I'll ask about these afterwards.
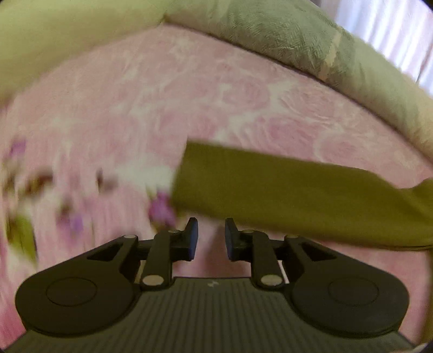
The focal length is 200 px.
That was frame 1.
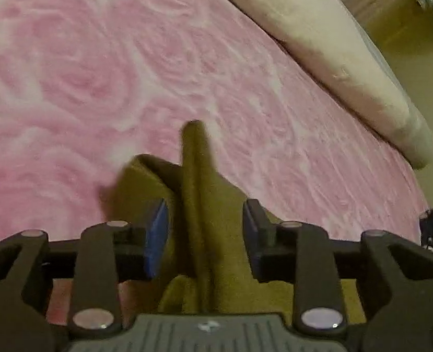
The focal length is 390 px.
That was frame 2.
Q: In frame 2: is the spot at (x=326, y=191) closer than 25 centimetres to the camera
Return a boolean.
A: False
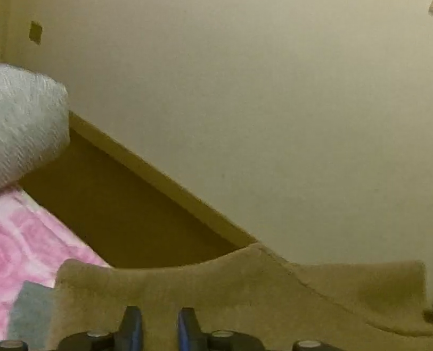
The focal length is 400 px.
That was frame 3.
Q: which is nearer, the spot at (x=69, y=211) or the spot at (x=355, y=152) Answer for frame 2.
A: The spot at (x=69, y=211).
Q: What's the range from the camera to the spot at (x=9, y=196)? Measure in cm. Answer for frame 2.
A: Approximately 16.4 centimetres.
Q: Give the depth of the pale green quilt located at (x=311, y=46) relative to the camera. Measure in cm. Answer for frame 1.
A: Approximately 38.1 centimetres.
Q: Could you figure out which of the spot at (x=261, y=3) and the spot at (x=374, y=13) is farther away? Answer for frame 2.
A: The spot at (x=374, y=13).
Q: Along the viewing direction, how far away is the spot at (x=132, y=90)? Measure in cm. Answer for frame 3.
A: Approximately 147.5 centimetres.
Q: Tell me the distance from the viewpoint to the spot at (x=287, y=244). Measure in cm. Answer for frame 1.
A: Approximately 8.9 centimetres.
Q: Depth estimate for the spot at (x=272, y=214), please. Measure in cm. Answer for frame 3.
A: Approximately 134.5 centimetres.
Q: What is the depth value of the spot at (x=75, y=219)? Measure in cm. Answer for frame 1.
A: Approximately 17.1 centimetres.
